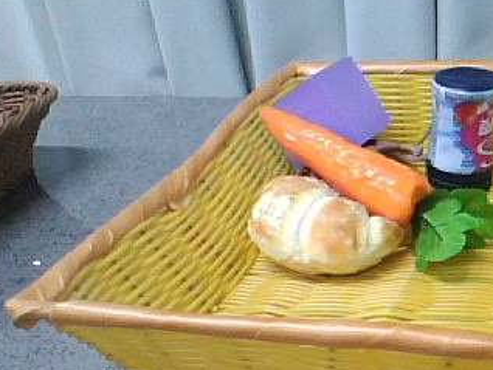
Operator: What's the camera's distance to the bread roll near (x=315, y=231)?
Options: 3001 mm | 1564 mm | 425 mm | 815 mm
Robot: 425 mm
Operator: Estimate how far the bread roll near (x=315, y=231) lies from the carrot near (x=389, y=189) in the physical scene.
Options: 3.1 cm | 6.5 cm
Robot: 6.5 cm
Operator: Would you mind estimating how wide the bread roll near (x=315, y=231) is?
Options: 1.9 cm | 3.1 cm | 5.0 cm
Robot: 5.0 cm
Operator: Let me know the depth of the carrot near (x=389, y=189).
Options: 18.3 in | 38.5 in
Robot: 18.3 in
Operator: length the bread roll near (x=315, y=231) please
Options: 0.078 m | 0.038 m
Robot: 0.078 m
